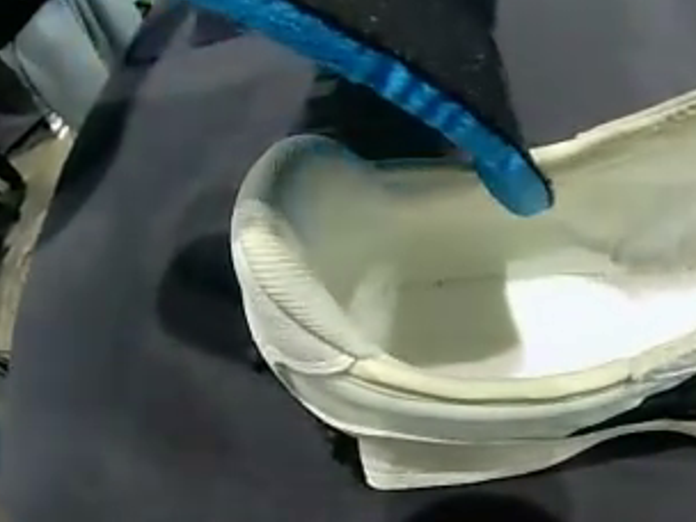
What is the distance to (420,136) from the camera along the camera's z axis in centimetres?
25.1

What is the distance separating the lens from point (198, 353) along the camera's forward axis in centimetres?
22.3

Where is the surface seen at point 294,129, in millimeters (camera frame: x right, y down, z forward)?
(-35, -78, 280)

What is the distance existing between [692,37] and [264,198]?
339 millimetres

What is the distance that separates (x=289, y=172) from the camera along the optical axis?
9.5 centimetres

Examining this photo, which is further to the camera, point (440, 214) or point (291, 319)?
point (440, 214)

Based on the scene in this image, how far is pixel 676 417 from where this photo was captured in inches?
4.52

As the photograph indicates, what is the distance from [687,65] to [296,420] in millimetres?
314

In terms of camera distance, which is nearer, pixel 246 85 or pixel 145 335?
pixel 145 335

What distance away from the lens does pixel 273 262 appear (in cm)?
8.4

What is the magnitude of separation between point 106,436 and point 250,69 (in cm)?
25.1

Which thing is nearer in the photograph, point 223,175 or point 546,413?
point 546,413

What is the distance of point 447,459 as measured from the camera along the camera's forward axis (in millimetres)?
153

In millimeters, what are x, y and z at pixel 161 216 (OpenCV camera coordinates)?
(-114, -31, 277)

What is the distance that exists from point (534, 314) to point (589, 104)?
0.478 ft

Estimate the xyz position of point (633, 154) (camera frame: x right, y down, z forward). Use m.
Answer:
(0.074, -0.033, 0.114)

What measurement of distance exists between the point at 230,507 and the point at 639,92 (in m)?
0.305

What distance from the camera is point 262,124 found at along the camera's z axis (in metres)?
0.292

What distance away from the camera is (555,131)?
0.233m

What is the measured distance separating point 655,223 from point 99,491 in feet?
0.904

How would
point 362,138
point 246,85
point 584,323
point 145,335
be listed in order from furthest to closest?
point 246,85, point 362,138, point 145,335, point 584,323

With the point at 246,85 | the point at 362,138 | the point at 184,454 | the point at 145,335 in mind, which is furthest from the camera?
the point at 246,85

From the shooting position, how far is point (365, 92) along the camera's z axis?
281 mm
